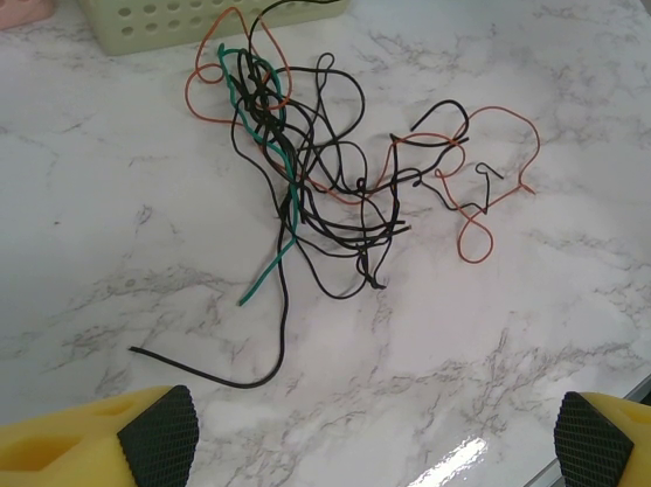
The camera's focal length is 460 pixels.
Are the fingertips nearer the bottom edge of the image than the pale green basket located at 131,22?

Yes.

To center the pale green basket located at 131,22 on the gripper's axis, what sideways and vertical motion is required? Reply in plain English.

The in-plane displacement between the gripper axis and the pale green basket located at 131,22 amounts to 6.1 in left and 2.8 in up.

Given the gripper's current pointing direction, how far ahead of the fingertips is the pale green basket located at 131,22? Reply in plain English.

In the gripper's forward direction, the gap from the tips to the pale green basket located at 131,22 measures 9.8 in.

